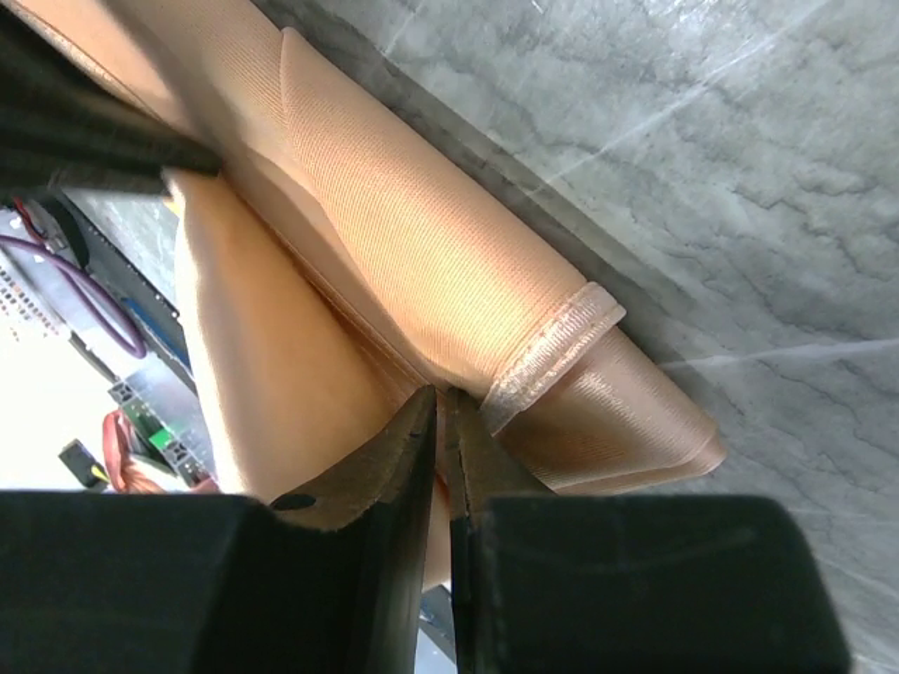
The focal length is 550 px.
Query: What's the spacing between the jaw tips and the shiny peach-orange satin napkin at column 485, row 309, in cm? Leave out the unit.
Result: 5.5
